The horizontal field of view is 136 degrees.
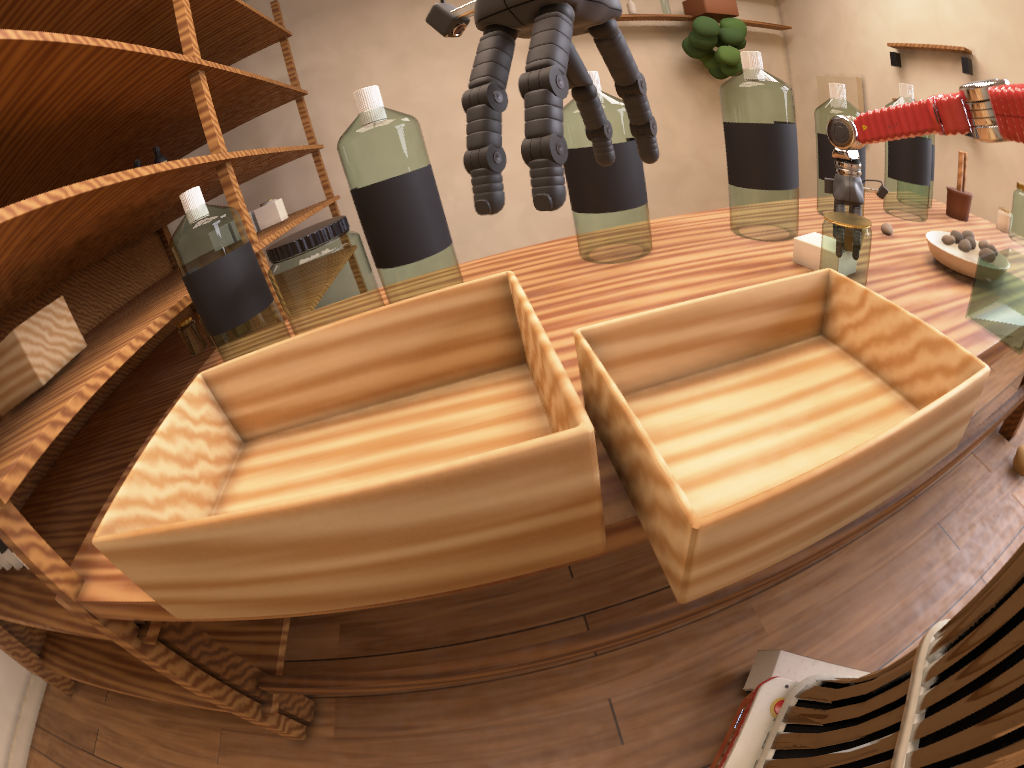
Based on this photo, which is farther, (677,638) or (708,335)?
(677,638)

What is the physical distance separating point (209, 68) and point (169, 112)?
1.474 ft

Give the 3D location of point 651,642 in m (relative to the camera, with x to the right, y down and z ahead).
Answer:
(0.363, 0.673, 0.940)

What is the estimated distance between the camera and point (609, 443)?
0.456 m

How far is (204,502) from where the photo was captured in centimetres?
50.8

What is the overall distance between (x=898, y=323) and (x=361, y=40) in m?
3.723

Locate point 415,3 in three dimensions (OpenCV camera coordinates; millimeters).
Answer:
(-751, -2963, 2365)

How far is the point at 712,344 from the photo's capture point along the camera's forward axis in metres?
0.534

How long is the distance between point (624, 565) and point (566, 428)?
3.170 feet

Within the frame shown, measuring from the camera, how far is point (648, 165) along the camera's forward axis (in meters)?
3.368

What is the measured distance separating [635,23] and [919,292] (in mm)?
3522

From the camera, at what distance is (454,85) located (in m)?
2.804

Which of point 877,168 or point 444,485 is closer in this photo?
point 444,485

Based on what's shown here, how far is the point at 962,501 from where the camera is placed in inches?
33.90

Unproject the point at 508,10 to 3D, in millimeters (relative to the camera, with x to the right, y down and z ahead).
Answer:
(-2, -193, 163)

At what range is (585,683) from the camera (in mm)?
890

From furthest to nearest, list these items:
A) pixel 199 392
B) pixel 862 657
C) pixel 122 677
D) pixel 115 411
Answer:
pixel 115 411
pixel 122 677
pixel 862 657
pixel 199 392

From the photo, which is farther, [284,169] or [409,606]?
[284,169]

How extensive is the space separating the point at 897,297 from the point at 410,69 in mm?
3456

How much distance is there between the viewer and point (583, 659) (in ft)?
3.110

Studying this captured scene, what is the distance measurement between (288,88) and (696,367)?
2.677 metres

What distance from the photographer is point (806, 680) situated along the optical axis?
1.795ft

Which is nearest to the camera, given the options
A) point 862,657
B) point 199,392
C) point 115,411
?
point 199,392
